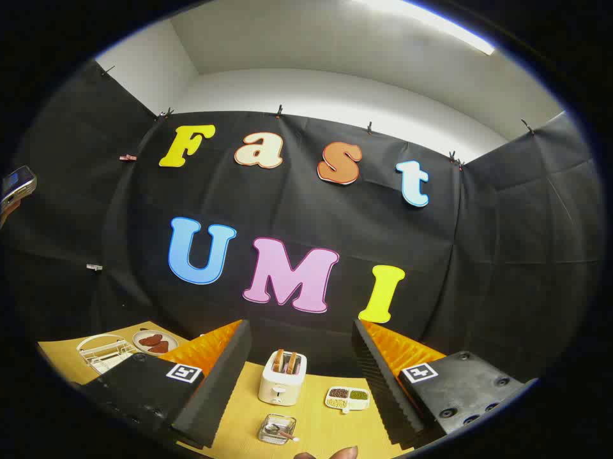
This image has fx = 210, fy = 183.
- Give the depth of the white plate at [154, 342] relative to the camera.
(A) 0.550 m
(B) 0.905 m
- A
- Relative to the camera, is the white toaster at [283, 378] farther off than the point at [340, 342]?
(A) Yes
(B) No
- B
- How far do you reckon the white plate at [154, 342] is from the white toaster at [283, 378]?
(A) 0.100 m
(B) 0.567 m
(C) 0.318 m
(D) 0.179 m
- B
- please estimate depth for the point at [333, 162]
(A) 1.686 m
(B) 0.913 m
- B
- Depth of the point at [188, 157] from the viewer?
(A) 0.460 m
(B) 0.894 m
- B
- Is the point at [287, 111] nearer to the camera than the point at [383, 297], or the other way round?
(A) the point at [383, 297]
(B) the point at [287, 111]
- A
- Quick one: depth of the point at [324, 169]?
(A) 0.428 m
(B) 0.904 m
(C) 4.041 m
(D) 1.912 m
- B
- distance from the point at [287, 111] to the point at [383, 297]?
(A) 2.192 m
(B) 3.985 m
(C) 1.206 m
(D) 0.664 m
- C
